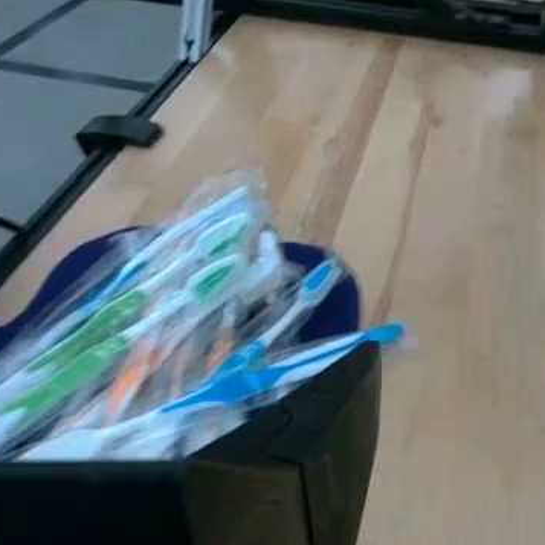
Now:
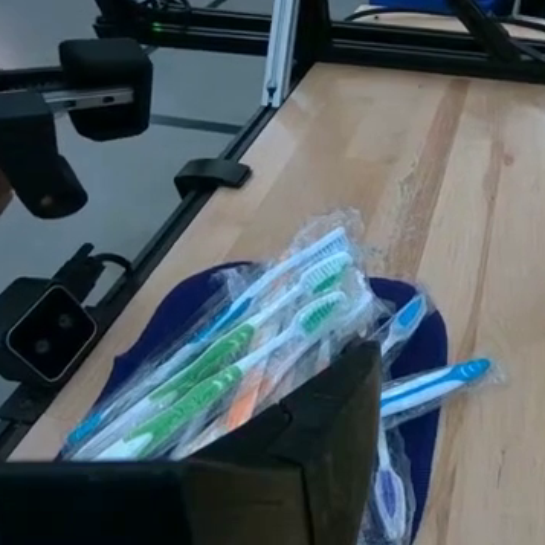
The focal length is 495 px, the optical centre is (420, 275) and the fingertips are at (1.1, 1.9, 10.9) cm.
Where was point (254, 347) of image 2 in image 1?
[144, 314]
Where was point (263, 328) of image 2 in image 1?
[155, 294]
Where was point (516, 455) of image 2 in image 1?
[425, 420]
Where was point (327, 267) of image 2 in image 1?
[225, 229]
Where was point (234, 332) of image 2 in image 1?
[122, 298]
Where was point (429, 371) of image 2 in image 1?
[338, 337]
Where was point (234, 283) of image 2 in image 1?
[133, 247]
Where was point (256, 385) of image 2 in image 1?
[147, 354]
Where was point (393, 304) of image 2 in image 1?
[302, 268]
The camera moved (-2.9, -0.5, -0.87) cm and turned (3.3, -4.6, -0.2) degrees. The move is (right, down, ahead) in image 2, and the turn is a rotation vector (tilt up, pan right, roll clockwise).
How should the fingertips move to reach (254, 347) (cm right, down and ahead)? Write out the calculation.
In image 1: (144, 314)
Lens distortion: small
Corrected for the turn = (144, 314) rotated by (-3.3, 4.6, 0.2) degrees = (192, 340)
Parallax in x = 192 - 254 = -62 px
Pixels from centre = 192 - 420 = -228 px
Depth = (focal length · move right - pixels from centre · move ahead) / parallax = (495 · (-2.9) - (-228) · (-0.87)) / (-62) = (-1435.5 - 198.36) / (-62) = -1633.86 / (-62) = 26.4 cm
Right of the camera = (x - centre x) · depth / focal length = (254 - 420) · 26.4 / 495 = -8.9 cm
Down from the camera = (y - centre y) · depth / focal length = (347 - 275) · 26.4 / 495 = 3.8 cm
From the fingertips = (right, down, depth) - fingertips = (-8.9, 3.8, 26.4) - (1.1, 1.9, 10.9) = (-10.0, 1.9, 15.5) cm
Between the fingers? no
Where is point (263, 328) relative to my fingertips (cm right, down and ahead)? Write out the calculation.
In image 1: (155, 294)
Lens distortion: small
Corrected for the turn = (155, 294) rotated by (-3.3, 4.6, 0.2) degrees = (203, 321)
Parallax in x = 203 - 263 = -60 px
Pixels from centre = 203 - 420 = -217 px
Depth = (focal length · move right - pixels from centre · move ahead) / parallax = (495 · (-2.9) - (-217) · (-0.87)) / (-60) = (-1435.5 - 188.79) / (-60) = -1624.29 / (-60) = 27.1 cm
Right of the camera = (x - centre x) · depth / focal length = (263 - 420) · 27.1 / 495 = -8.6 cm
Down from the camera = (y - centre y) · depth / focal length = (328 - 275) · 27.1 / 495 = 2.9 cm
From the fingertips = (right, down, depth) - fingertips = (-8.6, 2.9, 27.1) - (1.1, 1.9, 10.9) = (-9.7, 1.0, 16.2) cm
Between the fingers? no
